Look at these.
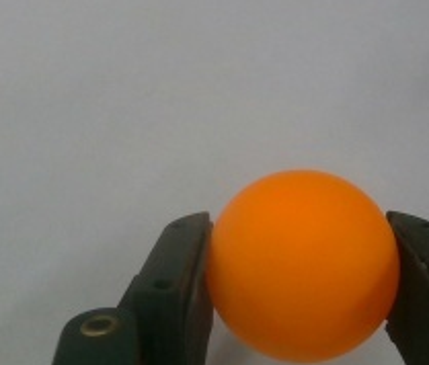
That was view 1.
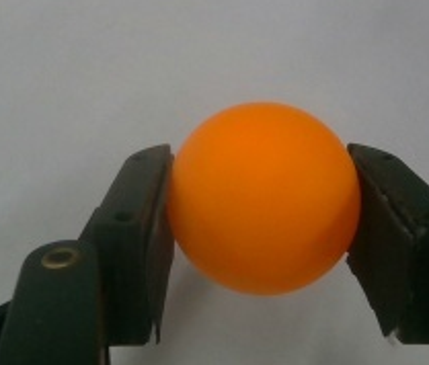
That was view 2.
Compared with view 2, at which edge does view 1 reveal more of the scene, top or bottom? Top.
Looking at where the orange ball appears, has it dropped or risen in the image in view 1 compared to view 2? Dropped.
